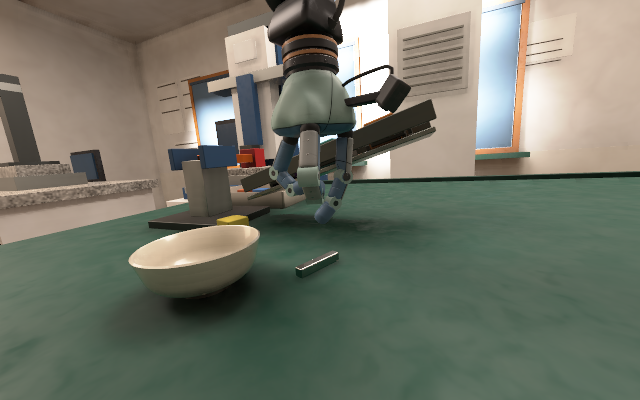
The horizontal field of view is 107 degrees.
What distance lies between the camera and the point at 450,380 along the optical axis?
5.61 inches

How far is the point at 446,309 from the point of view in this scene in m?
0.206

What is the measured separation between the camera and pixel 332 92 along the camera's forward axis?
228 millimetres

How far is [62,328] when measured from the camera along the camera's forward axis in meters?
0.216

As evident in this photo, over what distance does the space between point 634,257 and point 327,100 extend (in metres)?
0.390

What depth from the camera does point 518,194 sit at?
64.8 centimetres

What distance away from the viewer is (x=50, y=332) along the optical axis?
0.695 feet

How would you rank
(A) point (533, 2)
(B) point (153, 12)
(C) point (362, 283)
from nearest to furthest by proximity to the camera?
1. (C) point (362, 283)
2. (A) point (533, 2)
3. (B) point (153, 12)

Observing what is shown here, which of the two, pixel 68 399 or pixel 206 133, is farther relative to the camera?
pixel 206 133

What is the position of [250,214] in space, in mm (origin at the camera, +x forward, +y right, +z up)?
(562, -165, -34)

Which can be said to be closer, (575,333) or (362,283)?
(575,333)

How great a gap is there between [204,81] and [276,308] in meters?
4.336

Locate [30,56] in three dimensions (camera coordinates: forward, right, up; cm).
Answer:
(302.8, -370.1, 183.4)

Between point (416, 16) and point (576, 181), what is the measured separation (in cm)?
112.9

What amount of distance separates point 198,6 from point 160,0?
1.473 feet

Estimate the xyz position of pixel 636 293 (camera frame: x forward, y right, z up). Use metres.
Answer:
(0.209, 0.279, -0.083)

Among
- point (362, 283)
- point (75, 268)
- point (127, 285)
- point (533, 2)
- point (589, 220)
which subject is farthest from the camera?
point (533, 2)

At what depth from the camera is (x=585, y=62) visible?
215.8cm

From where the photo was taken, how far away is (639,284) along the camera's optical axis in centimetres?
22.1

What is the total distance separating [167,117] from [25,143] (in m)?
2.529

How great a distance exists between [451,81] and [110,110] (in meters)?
4.880

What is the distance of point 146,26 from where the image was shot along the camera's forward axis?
11.976 feet

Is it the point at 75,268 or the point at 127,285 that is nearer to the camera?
the point at 127,285
